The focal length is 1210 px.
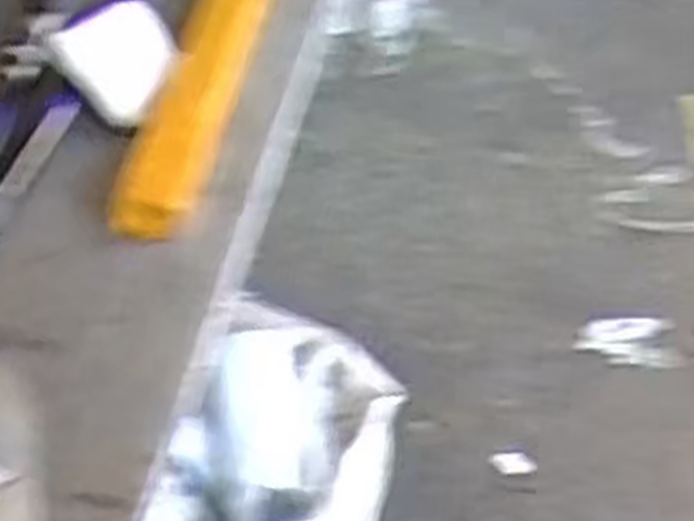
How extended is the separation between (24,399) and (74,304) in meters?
0.100

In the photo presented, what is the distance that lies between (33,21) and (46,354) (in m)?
0.294

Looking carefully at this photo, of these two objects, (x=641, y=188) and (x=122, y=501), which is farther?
(x=641, y=188)

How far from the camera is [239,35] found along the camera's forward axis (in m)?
0.888

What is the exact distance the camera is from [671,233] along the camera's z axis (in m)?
2.233

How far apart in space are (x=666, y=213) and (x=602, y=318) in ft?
1.405

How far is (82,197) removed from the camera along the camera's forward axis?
2.376ft

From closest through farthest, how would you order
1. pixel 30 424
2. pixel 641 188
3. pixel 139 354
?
1. pixel 30 424
2. pixel 139 354
3. pixel 641 188

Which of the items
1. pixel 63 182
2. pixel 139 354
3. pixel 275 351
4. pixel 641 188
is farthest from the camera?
pixel 641 188

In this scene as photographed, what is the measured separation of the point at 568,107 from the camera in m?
2.572

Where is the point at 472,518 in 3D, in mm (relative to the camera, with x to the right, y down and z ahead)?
(162, 335, 1590)

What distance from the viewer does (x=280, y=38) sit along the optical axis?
88.6cm

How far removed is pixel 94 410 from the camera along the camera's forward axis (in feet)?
1.887

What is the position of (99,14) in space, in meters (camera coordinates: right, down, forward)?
(-0.160, -0.159, 0.773)

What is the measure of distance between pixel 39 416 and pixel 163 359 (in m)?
0.098

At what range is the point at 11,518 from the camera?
504 millimetres

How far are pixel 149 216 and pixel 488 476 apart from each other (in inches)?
42.02

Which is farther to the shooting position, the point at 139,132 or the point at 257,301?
the point at 257,301

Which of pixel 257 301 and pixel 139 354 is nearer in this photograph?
pixel 139 354

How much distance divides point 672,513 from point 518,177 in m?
0.847

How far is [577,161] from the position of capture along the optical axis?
2.334 m

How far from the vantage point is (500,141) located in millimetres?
2507

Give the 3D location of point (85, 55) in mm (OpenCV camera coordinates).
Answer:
(-165, -130, 754)
